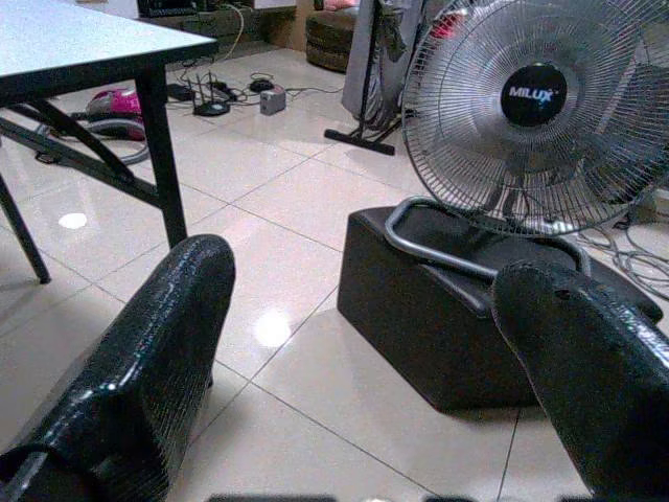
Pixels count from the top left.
Prompt: What's the distance from my viewpoint to the spot at 42,62? No need to be exact. Write numbers in words.
Response: forty centimetres

Prompt: What is the Euclidean distance between the spot at 17,232 and the fan at pixel 533,116? No need to be exact. Write numbers in words.
Response: one hundred eleven centimetres

Prompt: Based on this photo, what's the distance between the spot at 347,469 and the spot at 499,134? No need to be exact. Write numbers in words.
Response: sixty-seven centimetres

